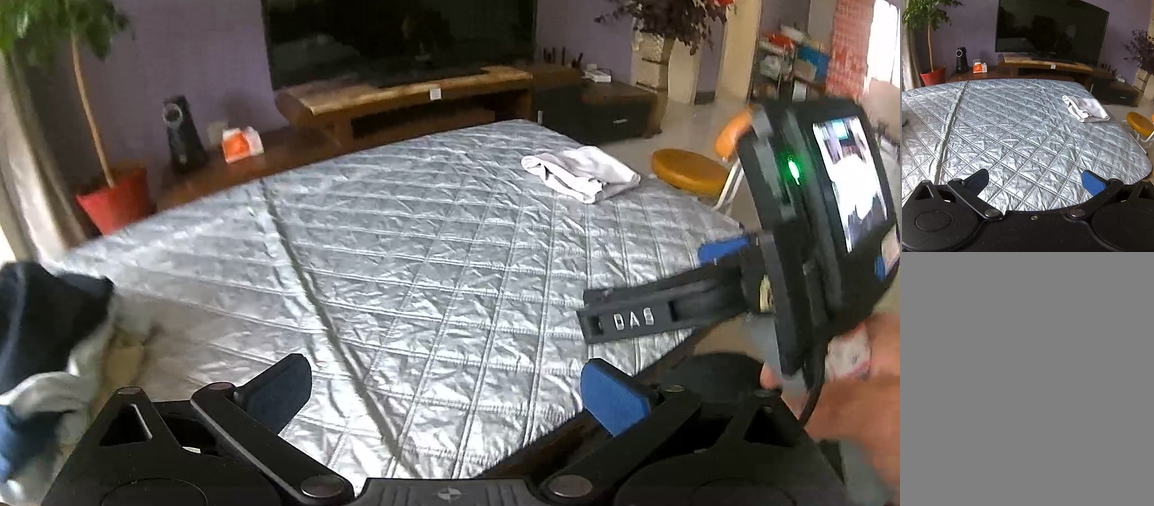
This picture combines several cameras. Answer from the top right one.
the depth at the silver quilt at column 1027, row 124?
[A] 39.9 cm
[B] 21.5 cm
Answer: [A]
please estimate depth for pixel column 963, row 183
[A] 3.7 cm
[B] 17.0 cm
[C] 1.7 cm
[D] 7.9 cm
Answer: [D]
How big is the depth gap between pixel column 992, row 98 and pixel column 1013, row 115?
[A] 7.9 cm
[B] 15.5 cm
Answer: [A]
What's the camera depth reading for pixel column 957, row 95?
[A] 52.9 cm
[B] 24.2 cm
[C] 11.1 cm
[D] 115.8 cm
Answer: [A]
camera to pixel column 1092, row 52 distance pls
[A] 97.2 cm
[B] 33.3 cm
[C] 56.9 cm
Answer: [A]
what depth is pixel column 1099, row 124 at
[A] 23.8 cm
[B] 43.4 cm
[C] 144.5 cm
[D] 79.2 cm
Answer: [B]
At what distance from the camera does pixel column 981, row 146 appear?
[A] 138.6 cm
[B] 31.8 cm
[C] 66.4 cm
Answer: [B]
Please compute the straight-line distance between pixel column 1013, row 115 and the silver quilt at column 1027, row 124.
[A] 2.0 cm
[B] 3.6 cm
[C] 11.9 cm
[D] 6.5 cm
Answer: [D]
